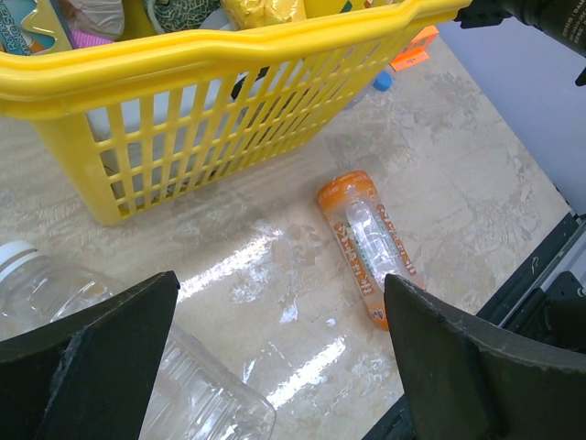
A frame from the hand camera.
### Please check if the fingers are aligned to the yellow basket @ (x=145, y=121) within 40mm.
nope

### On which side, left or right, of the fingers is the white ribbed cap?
left

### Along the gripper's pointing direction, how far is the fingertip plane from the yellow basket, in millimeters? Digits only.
87

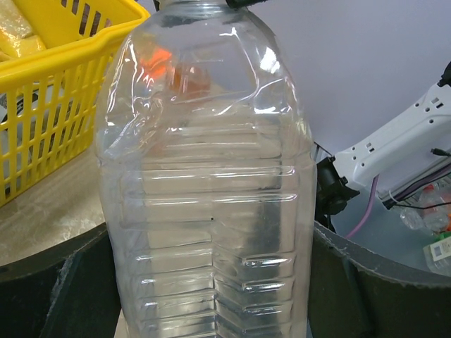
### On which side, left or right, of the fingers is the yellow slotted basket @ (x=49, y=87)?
left

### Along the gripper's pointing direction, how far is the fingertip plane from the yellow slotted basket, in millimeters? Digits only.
156

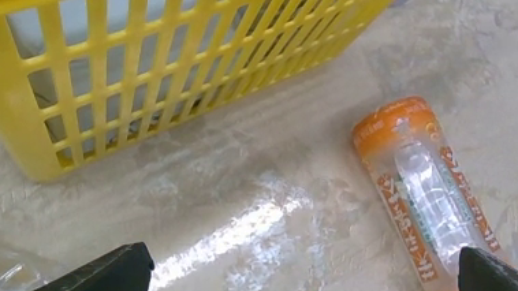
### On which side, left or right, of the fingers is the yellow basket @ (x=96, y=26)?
left

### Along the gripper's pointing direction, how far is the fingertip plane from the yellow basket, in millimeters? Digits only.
87

